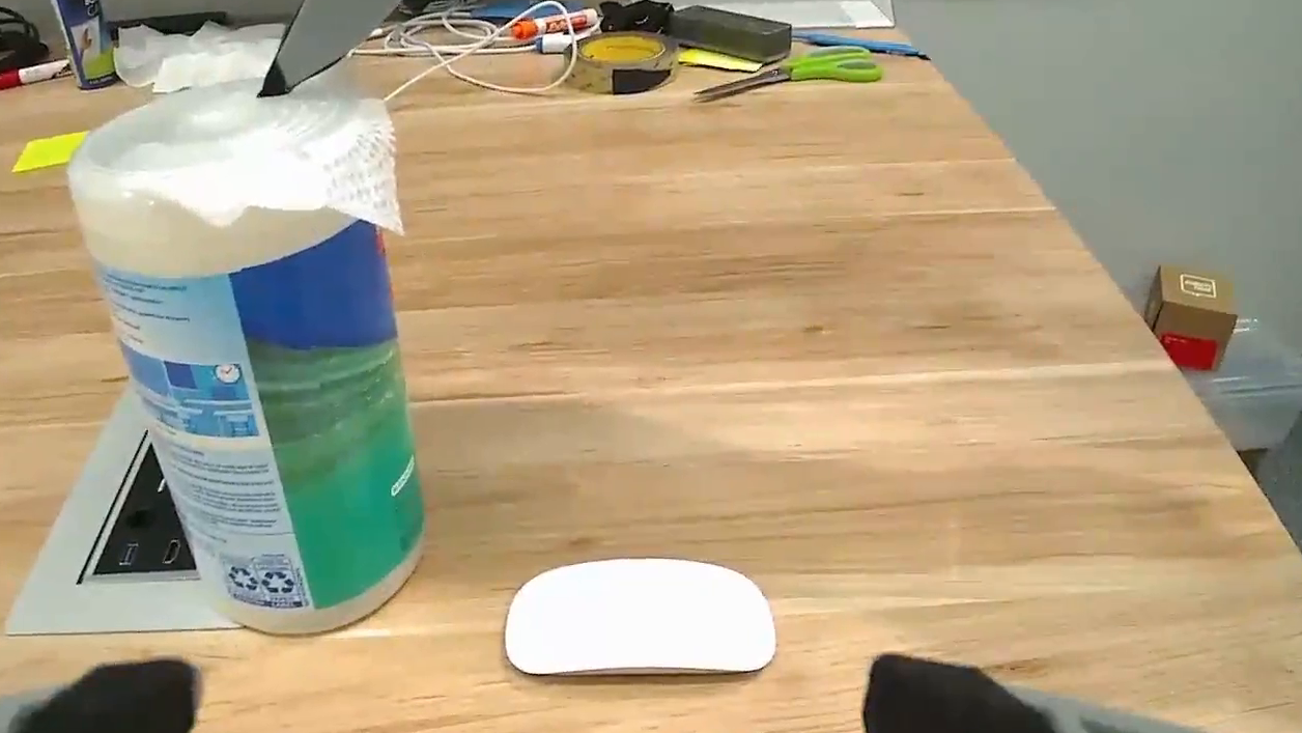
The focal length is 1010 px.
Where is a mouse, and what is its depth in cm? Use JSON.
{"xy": [624, 610], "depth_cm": 42.1}
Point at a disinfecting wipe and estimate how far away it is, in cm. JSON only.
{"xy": [237, 209], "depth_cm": 30.7}
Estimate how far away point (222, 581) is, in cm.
42.8
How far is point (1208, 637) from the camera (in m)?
0.41
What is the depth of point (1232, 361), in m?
1.45
